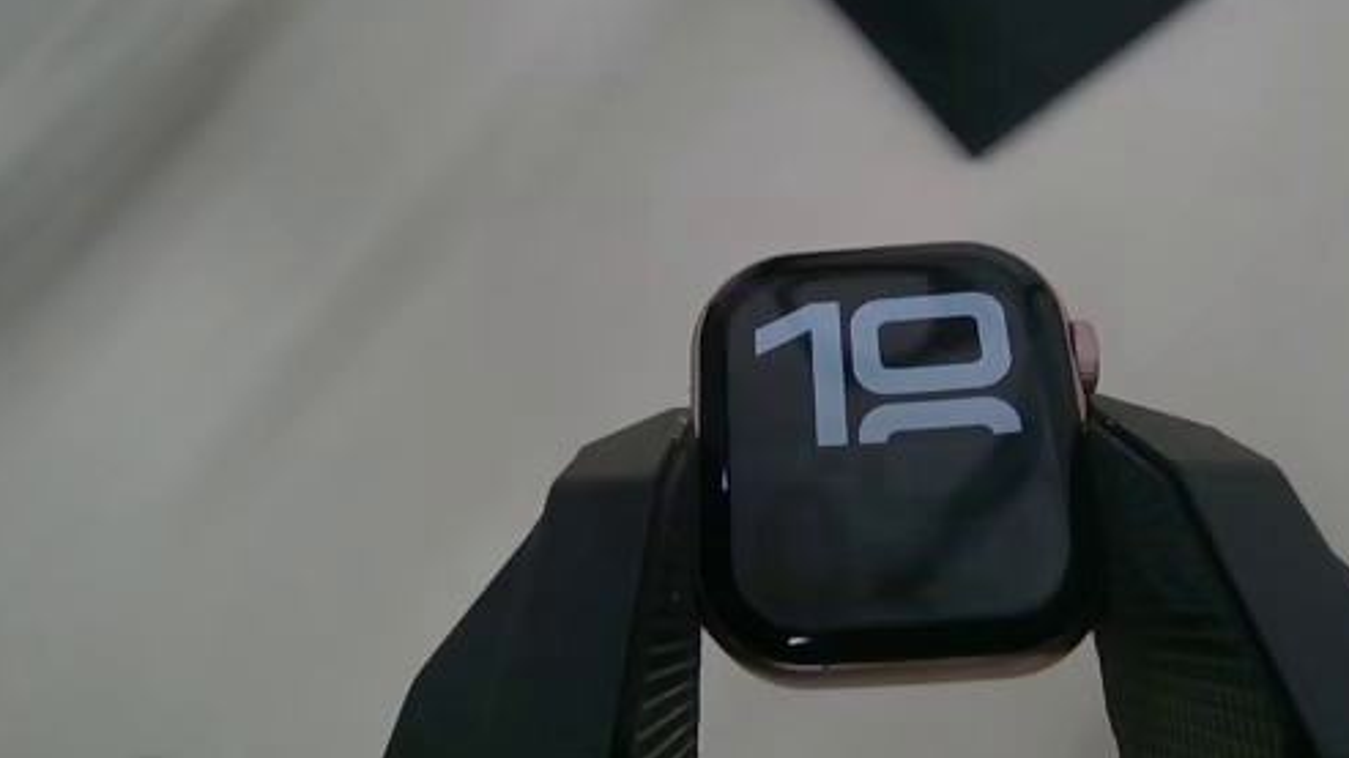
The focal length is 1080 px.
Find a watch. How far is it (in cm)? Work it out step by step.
Position in the image: (893, 398)
Opposite edges: (699, 463), (1080, 459)
Apparent span = √((1080 − 699)² + (463 − 459)²) = 381 px
Real span ≈ 3.2 cm
Depth = focal length × real span ÷ apparent span = 1080 × 3.2 ÷ 381 = 9.1 cm
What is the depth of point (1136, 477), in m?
0.08
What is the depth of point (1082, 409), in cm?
9.4
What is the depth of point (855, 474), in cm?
8.8
